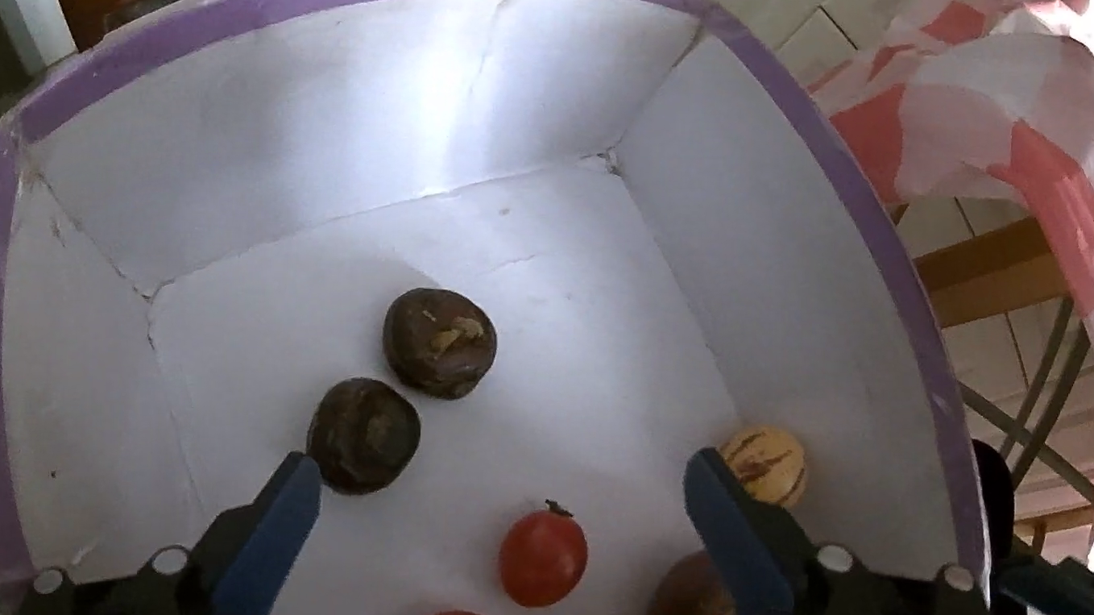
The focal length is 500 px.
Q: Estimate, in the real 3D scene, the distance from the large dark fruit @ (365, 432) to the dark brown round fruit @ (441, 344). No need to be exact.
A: about 4 cm
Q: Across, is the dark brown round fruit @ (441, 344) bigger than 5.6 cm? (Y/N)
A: N
